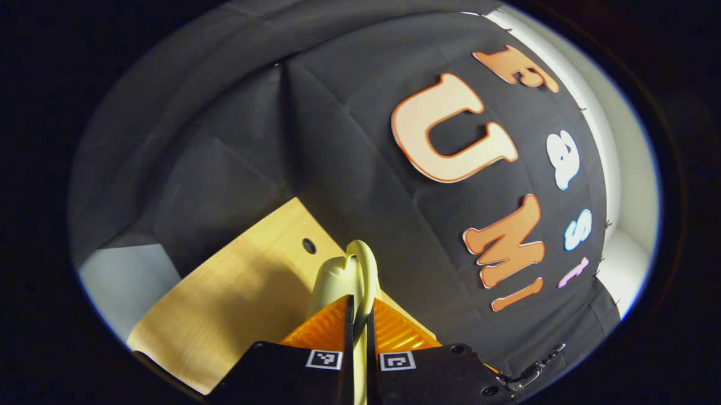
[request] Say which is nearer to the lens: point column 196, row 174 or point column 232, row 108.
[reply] Point column 232, row 108.
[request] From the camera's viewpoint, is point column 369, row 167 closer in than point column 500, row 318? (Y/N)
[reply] Y.
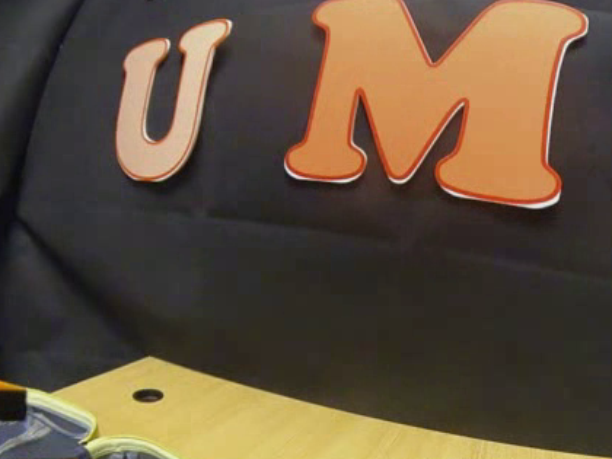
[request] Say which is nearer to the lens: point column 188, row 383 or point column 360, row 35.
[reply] Point column 360, row 35.
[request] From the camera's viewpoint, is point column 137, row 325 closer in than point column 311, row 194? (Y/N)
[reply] N.
